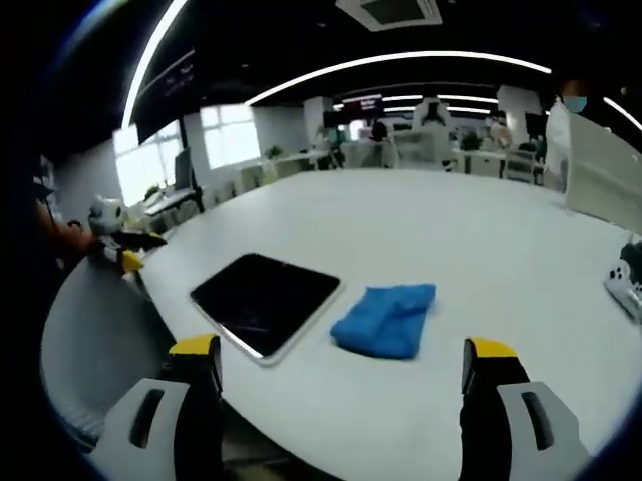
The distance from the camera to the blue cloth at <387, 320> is 21 centimetres.
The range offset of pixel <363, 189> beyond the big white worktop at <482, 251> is 45 centimetres.
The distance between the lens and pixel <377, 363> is 18 centimetres.
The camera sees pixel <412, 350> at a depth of 17 centimetres.
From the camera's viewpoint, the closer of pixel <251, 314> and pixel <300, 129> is pixel <251, 314>.
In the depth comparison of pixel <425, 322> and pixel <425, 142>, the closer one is pixel <425, 322>.
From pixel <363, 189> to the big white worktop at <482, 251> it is 52 centimetres.
